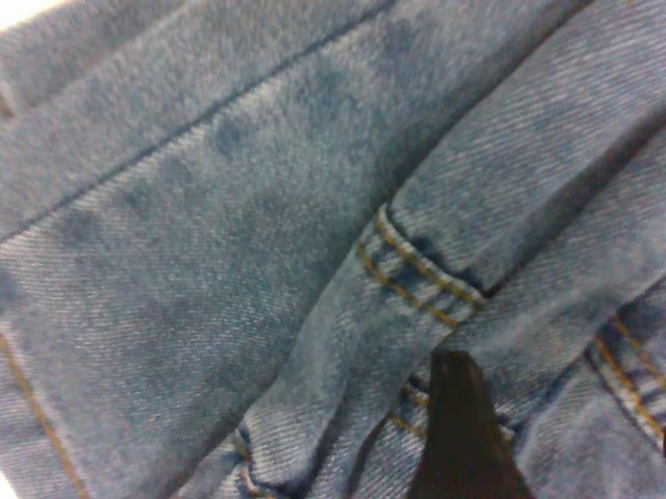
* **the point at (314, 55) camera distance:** 4.8 in.
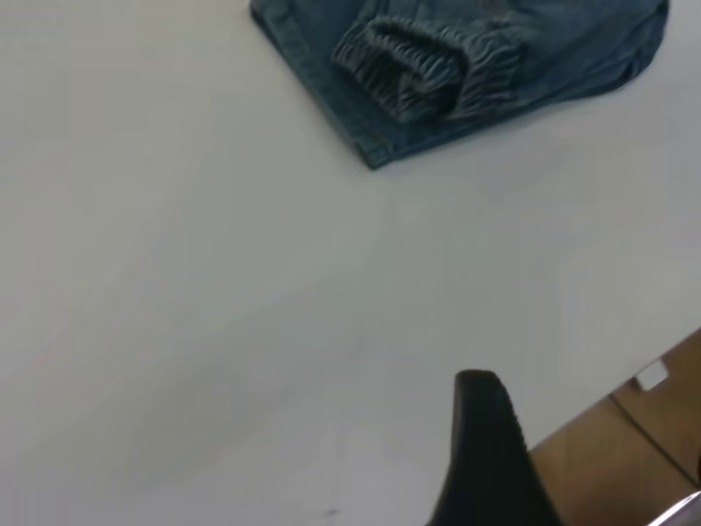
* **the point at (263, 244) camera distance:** 18.8 in.
